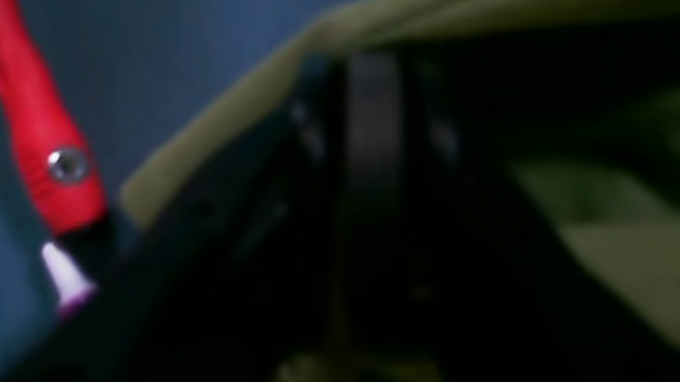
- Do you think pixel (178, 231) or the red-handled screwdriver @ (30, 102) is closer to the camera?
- Pixel (178, 231)
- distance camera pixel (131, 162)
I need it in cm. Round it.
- 20 centimeters
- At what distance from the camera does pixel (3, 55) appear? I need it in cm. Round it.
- 19 centimeters
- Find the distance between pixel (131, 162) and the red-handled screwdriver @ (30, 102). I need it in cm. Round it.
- 3 centimeters
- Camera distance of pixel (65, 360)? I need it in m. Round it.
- 0.07 meters
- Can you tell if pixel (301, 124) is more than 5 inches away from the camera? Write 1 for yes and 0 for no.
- 0
